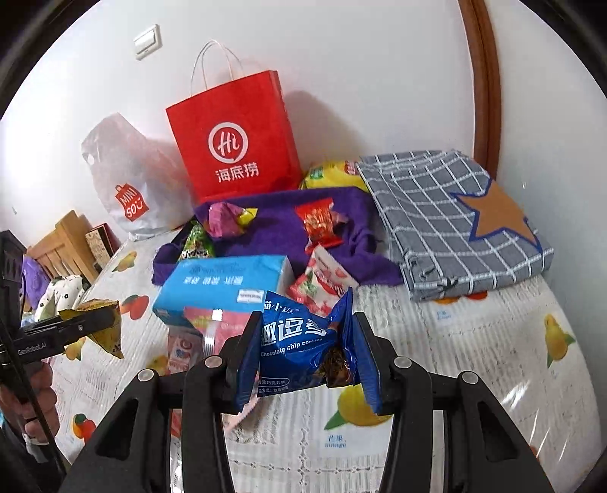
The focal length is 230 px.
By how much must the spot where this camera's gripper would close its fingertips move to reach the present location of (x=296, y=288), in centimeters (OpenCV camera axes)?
(-1.3, -0.7, 10.3)

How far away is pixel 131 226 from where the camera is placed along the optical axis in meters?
0.462

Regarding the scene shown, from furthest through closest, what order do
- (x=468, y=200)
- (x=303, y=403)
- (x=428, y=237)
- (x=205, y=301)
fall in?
(x=468, y=200) > (x=428, y=237) > (x=205, y=301) > (x=303, y=403)

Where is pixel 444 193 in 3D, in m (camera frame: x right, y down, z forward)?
(0.244, -0.115, 0.356)

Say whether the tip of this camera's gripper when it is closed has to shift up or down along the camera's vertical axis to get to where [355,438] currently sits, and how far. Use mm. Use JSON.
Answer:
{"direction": "down", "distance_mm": 111}

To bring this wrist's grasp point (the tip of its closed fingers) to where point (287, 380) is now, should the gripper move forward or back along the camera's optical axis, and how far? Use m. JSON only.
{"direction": "back", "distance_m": 0.031}

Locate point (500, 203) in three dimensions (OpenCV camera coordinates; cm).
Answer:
(32.8, -9.4, 29.0)

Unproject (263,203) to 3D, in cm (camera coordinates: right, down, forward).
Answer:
(-8.8, -10.9, 44.9)

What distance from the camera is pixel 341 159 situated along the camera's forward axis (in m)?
0.514

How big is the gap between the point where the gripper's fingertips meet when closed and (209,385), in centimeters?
7.3

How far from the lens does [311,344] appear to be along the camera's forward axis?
0.099 meters

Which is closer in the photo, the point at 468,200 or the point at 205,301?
the point at 205,301

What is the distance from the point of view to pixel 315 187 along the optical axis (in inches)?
16.84

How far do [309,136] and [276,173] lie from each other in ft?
0.485

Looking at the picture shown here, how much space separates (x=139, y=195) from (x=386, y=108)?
0.588 m

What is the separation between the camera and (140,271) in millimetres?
384

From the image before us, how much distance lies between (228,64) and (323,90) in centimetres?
22.9

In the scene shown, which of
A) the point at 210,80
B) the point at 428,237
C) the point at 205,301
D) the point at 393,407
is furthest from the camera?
the point at 210,80

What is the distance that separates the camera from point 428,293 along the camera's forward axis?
0.223 meters

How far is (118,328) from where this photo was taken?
16.0 cm

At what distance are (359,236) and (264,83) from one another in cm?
29.7

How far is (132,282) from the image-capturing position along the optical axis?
0.362 meters

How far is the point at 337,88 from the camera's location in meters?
0.409

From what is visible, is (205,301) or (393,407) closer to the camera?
(393,407)

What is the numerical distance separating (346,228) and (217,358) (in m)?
0.299

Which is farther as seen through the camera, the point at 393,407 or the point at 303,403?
the point at 303,403

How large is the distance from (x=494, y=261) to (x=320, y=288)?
0.233 m
